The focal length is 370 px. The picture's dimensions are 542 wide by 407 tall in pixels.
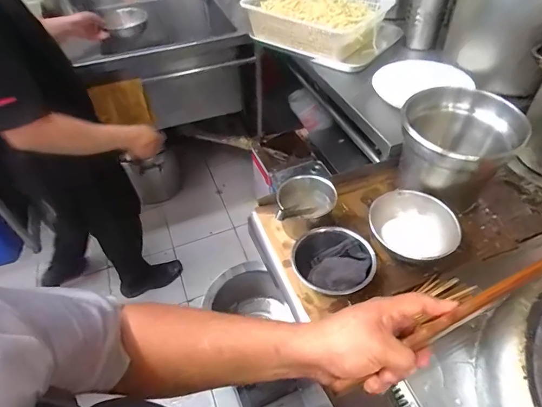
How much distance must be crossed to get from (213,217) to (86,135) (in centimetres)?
97.3

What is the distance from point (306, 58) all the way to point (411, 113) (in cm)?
48.5

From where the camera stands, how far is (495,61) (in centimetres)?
98.6

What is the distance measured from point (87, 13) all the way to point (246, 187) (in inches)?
41.03

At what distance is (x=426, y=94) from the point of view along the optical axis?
2.623ft

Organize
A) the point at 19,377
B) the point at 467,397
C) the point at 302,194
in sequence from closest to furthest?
the point at 19,377, the point at 467,397, the point at 302,194

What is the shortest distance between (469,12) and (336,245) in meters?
0.776

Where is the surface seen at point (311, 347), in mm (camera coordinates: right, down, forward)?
(38, 134, 344)

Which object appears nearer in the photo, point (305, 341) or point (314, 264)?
point (305, 341)

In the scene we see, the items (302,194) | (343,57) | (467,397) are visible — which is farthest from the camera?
(343,57)

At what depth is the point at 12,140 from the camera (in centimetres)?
78.8

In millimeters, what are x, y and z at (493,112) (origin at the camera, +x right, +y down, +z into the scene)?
(448, -183, 747)

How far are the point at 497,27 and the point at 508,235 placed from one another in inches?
21.98

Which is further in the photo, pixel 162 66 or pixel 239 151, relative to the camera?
pixel 239 151

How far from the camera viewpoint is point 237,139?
6.047 ft

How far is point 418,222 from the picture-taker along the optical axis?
30.15 inches

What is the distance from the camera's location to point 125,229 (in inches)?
65.20

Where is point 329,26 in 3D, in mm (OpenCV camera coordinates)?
(181, -550, 1152)

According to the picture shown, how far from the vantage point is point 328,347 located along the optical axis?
1.116 feet

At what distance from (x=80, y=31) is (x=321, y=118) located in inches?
40.86

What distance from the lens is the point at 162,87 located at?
1.423 m

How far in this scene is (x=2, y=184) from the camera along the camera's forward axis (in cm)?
152.4

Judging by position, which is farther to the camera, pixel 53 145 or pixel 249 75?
pixel 249 75
